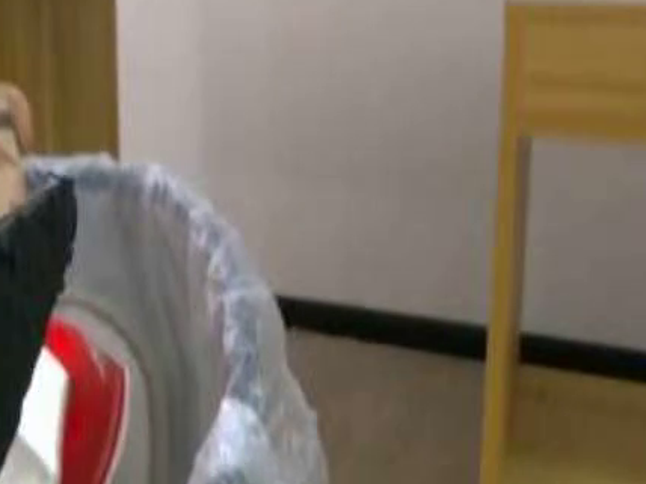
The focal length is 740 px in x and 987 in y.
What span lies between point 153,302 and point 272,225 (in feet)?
3.807

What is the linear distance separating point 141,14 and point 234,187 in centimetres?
33.3

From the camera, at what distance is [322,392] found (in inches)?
46.68

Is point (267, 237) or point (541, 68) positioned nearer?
point (541, 68)

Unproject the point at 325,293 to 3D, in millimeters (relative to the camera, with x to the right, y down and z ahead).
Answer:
(2, 76, 1464)

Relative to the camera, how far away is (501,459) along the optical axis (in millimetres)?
755

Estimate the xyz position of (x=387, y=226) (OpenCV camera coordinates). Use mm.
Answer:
(119, -22, 1406)

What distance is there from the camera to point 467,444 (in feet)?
3.507

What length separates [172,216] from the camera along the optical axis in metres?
0.291

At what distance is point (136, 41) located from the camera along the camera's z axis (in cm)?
151.1

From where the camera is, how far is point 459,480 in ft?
3.255

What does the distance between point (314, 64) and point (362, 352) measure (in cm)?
41.9

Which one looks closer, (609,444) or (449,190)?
(609,444)

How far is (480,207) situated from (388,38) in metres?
0.286

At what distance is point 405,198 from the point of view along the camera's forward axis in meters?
1.388

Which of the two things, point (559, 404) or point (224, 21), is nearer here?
point (559, 404)

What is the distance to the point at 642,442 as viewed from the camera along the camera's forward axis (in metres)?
0.910

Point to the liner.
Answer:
[227,332]
